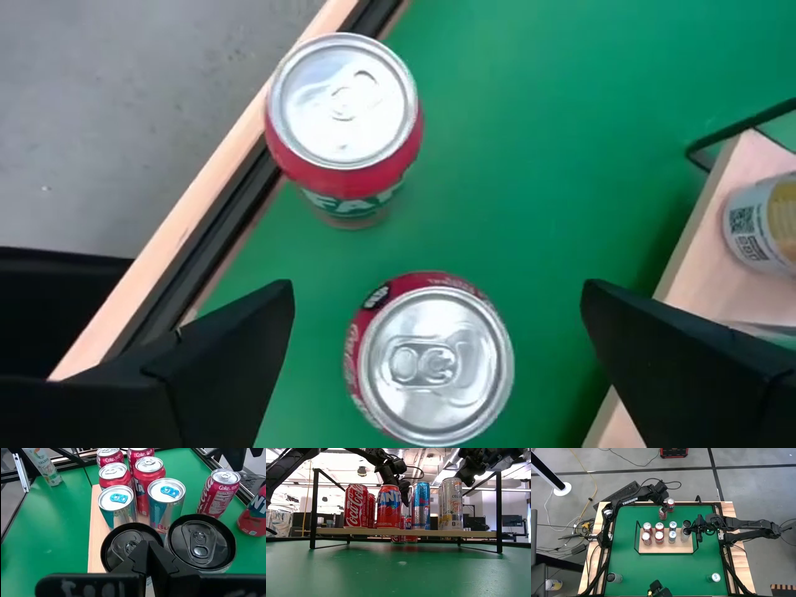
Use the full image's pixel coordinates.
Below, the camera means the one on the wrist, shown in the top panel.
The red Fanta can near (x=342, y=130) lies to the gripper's left.
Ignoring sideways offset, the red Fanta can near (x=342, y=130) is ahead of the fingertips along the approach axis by five centimetres.
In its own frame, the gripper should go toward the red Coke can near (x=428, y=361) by zero centimetres left and three centimetres down.
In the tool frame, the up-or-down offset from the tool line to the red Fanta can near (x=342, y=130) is four centimetres up.
